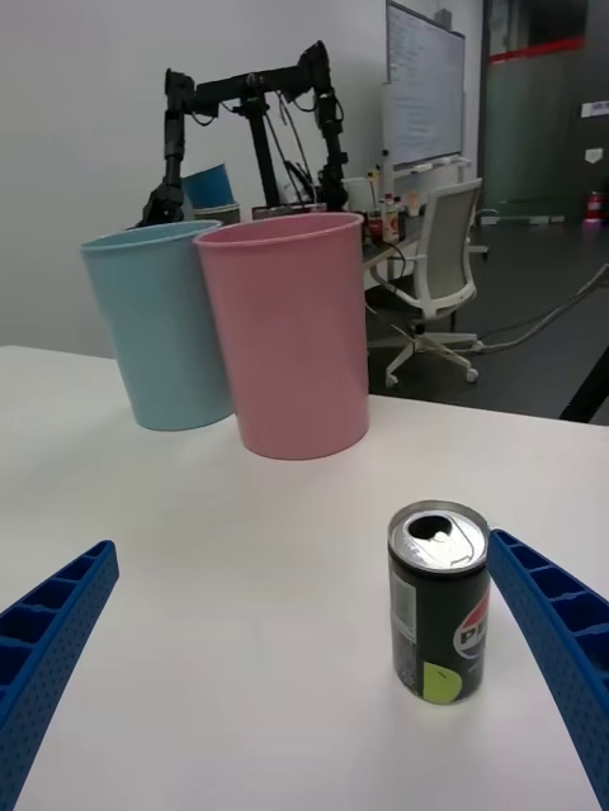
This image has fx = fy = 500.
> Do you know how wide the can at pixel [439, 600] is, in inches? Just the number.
2
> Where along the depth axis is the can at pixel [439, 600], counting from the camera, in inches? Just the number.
9
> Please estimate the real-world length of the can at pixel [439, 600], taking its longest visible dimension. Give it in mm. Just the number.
113
